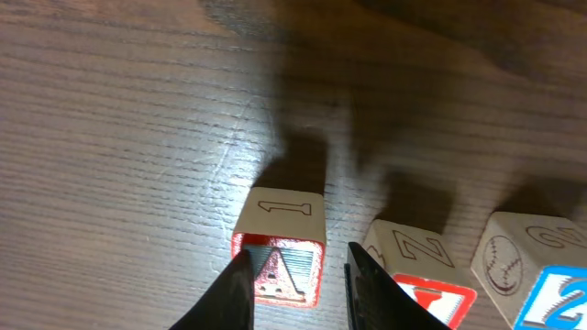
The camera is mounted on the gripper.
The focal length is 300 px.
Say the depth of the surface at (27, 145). 4.7 inches
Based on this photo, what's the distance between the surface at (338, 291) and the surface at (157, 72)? 4.7 inches
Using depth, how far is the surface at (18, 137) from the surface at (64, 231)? 1.8 inches
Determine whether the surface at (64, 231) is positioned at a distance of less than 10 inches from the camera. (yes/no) Yes
